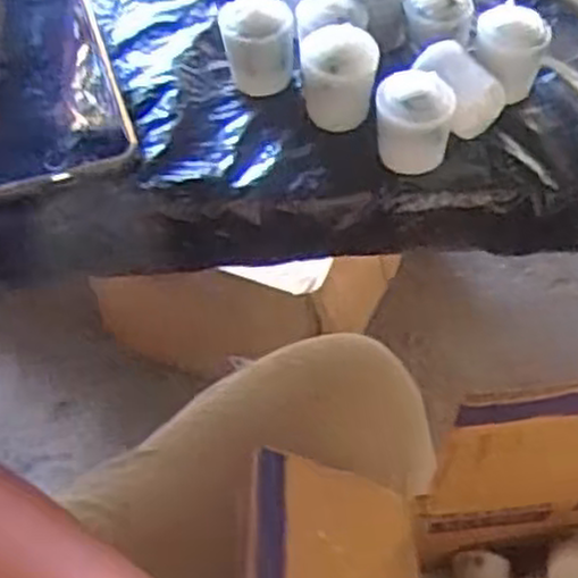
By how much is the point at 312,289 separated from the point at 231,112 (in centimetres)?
49.0

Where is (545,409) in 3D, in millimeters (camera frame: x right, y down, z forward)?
(131, 61, 430)

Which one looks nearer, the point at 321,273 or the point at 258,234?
the point at 258,234

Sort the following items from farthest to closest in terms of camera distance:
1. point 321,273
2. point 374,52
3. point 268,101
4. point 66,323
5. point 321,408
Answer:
1. point 66,323
2. point 321,273
3. point 321,408
4. point 268,101
5. point 374,52

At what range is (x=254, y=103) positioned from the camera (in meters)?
0.471

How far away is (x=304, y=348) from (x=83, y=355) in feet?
2.144

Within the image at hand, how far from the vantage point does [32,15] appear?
1.623 ft

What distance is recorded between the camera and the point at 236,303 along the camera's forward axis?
97.2 cm

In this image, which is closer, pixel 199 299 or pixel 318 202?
pixel 318 202

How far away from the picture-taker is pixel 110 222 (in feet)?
1.428

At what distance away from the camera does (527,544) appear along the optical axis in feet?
1.939

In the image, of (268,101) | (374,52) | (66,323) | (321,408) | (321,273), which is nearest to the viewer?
(374,52)

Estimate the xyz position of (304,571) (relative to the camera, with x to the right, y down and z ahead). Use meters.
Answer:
(0.009, 0.145, 0.453)

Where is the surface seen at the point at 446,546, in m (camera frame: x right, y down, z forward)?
(0.103, 0.168, 0.561)

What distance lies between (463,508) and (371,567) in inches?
3.02

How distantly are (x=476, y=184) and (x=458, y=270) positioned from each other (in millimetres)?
819

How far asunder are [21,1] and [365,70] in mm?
214

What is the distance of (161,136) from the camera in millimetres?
449

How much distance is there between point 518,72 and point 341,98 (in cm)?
9.9

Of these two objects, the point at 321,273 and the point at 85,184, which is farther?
the point at 321,273

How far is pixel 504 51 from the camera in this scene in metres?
0.434

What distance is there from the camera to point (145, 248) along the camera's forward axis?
45.0 cm

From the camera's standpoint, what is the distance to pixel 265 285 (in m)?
0.941
